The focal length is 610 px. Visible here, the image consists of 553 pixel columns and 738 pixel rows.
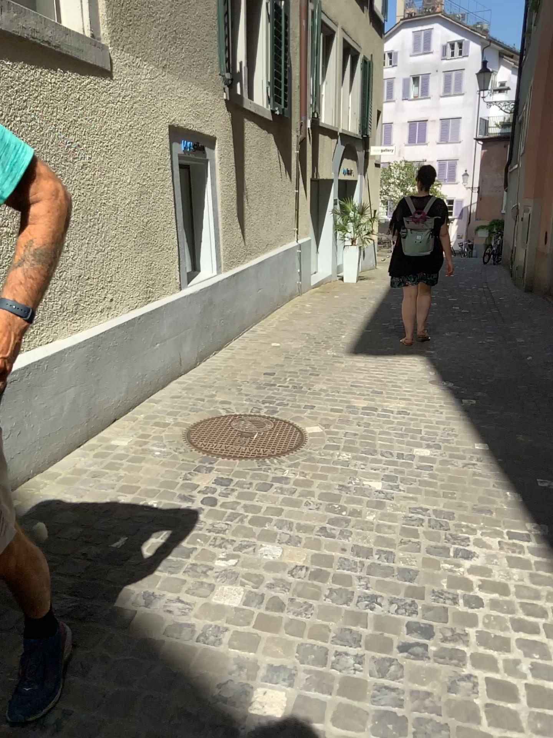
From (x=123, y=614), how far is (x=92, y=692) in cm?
32

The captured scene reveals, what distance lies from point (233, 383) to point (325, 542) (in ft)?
7.18

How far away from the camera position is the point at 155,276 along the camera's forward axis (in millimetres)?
4312

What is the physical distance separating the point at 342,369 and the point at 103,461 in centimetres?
235

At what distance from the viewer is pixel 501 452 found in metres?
3.41

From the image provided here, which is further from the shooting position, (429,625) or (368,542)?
(368,542)

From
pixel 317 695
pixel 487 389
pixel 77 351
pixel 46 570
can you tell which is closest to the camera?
pixel 46 570

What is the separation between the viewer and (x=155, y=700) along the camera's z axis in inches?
65.9

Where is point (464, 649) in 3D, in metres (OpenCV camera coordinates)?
(0.58, 0.87, 1.90)

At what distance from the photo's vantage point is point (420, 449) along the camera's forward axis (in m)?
3.41

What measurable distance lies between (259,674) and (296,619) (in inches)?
10.4

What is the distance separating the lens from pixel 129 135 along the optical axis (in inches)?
150

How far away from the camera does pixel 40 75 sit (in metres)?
2.91

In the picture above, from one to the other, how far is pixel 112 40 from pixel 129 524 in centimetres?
283

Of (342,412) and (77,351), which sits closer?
(77,351)

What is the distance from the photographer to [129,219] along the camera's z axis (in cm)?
387

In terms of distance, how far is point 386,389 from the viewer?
446cm

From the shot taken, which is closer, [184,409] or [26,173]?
[26,173]

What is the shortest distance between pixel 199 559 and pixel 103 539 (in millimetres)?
404

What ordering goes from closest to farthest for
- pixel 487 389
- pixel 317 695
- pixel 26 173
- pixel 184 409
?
pixel 26 173 → pixel 317 695 → pixel 184 409 → pixel 487 389

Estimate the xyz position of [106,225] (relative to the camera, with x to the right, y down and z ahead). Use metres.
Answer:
(-1.00, -0.83, 3.59)

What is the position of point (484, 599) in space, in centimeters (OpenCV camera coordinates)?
(72, 81, 213)

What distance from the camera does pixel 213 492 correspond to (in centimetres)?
281
